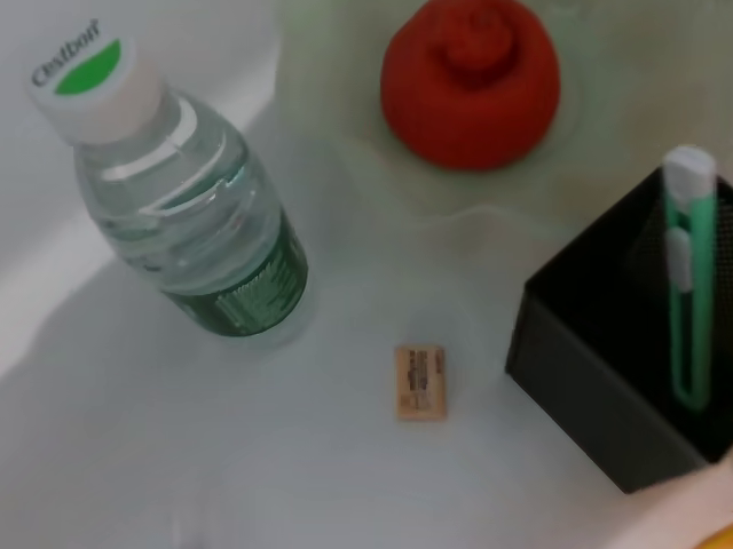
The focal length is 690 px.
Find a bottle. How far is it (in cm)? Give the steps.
Pixel: (179, 195)
Edge pixels: (100, 227), (237, 132)
Size in the image = sqrt((237 - 100)^2 + (227 - 132)^2) = 167 px
Real size: about 5.3 cm
Depth = focal length * real size / size in the image = 690 * 5.3 / 167 = 21.9 cm
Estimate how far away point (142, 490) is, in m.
0.307
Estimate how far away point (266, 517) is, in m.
0.298
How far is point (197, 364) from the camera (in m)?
0.327
